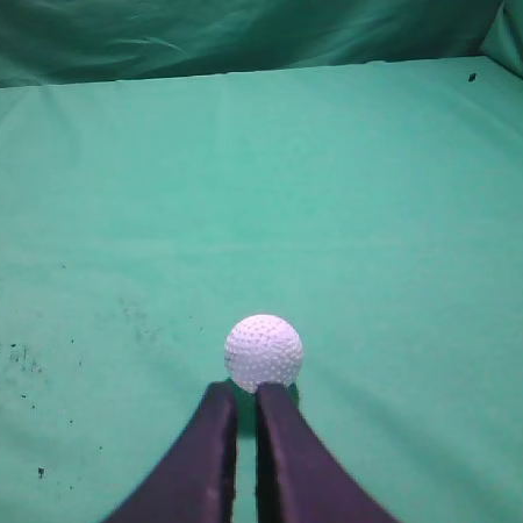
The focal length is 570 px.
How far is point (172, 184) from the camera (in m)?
0.478
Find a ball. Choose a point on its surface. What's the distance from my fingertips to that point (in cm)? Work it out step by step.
Where the fingertips would meet: at (240, 377), depth ≈ 12.1 cm
Ball: at (265, 352), depth ≈ 27.3 cm
Forward = object depth - fingertip depth = 27.3 - 12.1 = 15.2 cm
Right of the fingertips ≈ 1.1 cm
Down from the fingertips ≈ 2.0 cm
Total distance = √(forward² + right² + down²) = √(15.2² + 1.1² + 2.0²) = 15.4 cm
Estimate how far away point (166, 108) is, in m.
0.606
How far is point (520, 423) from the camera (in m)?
0.268
